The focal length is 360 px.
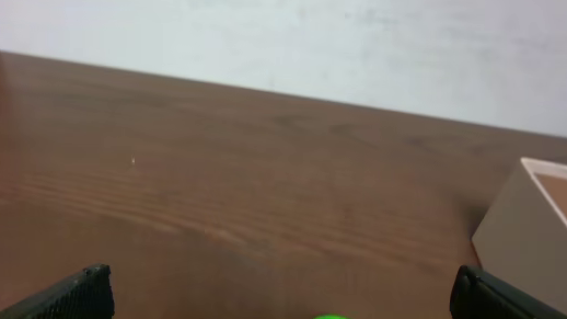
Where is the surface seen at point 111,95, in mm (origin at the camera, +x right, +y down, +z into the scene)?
(-258, -95, 526)

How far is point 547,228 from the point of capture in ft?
0.83

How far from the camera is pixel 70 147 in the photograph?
40.6 centimetres

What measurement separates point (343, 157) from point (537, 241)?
0.24 metres

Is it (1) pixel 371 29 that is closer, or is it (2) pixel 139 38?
(1) pixel 371 29

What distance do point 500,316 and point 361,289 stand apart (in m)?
0.24

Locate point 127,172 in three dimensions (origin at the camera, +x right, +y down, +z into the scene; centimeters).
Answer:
(-17.0, 1.4, 38.4)

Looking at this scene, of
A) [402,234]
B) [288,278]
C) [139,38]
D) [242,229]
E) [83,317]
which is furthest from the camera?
[139,38]

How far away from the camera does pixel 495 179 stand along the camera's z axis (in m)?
0.47

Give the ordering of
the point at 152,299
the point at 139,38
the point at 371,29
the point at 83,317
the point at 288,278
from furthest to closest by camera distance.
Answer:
the point at 139,38, the point at 371,29, the point at 288,278, the point at 152,299, the point at 83,317

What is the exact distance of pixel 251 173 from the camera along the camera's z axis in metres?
0.41

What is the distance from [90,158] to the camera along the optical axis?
395 millimetres

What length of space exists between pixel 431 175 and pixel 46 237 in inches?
16.82

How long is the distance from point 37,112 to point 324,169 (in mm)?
382

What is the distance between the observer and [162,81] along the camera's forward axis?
23.25 inches

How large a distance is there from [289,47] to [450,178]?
306 millimetres

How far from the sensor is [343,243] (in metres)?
0.34

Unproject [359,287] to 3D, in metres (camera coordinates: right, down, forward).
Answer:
(0.064, 0.108, 0.300)

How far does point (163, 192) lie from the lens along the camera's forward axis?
1.198 feet

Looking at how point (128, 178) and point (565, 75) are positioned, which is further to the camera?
point (565, 75)

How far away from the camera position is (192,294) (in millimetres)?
272

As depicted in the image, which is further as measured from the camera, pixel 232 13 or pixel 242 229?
pixel 232 13

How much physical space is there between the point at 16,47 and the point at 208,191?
502 millimetres
